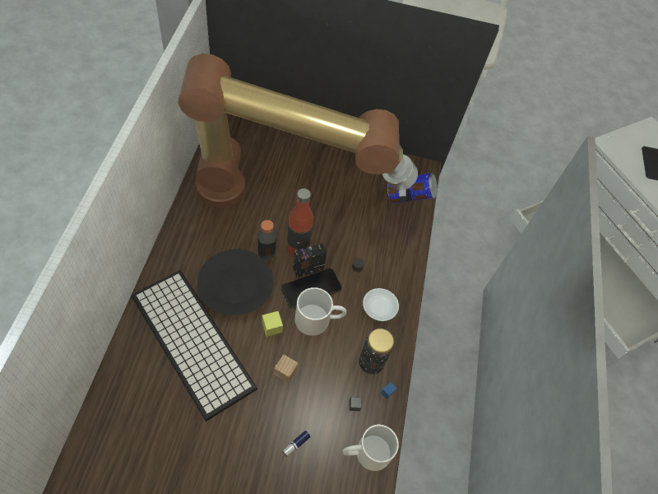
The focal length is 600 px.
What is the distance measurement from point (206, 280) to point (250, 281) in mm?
106

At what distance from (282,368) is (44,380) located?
0.48 meters

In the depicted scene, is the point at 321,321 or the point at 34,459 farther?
the point at 321,321

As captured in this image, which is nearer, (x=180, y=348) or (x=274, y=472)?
(x=274, y=472)

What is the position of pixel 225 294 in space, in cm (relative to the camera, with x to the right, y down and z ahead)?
(-25.2, 11.5, 145.8)

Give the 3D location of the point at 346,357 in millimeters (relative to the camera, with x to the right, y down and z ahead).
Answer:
(42, 260, 1406)

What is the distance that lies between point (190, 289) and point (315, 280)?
0.31 metres

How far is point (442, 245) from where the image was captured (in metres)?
2.42

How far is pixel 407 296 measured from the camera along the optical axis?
4.957 feet

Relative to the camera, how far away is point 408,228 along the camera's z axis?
1.62m

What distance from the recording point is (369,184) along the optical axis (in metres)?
1.69

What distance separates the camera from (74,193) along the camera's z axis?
7.775 feet

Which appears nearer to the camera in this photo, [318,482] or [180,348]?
[318,482]

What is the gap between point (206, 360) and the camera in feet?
4.43

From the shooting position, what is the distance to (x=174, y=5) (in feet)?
6.81

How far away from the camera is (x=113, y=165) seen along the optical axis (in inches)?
45.75

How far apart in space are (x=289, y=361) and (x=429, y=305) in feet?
3.40
